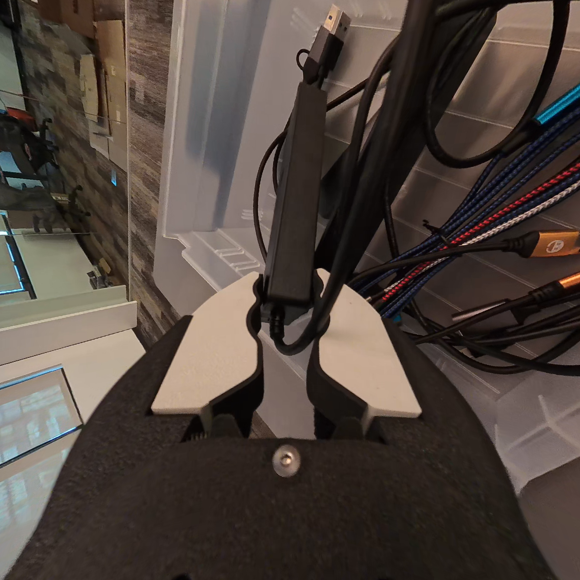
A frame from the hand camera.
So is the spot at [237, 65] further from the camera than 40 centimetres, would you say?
no
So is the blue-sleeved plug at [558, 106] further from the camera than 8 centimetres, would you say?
yes
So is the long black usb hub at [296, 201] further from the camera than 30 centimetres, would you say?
no
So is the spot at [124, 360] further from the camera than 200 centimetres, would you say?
yes
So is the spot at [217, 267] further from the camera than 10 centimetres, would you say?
yes
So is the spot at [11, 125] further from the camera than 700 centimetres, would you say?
no
